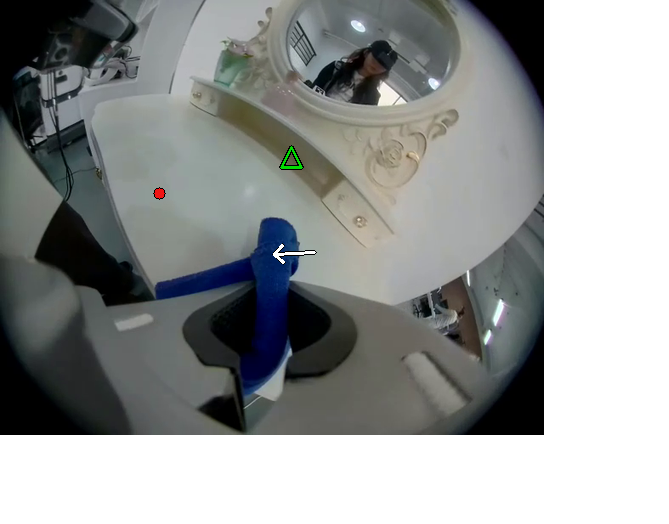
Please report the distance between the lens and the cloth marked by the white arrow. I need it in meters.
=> 0.095 m.
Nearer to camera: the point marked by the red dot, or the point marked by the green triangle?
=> The point marked by the red dot.
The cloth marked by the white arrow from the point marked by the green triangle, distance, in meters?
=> 0.329 m.
